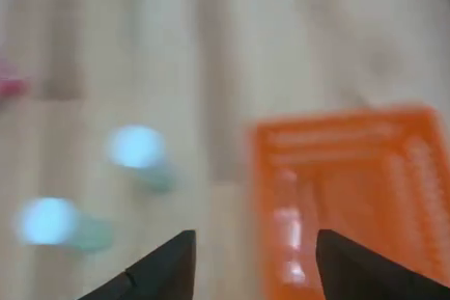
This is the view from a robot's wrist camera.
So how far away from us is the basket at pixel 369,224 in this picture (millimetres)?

~232 mm.

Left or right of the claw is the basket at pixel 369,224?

Right.

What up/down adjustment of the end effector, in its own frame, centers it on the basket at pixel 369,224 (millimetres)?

52 mm down.

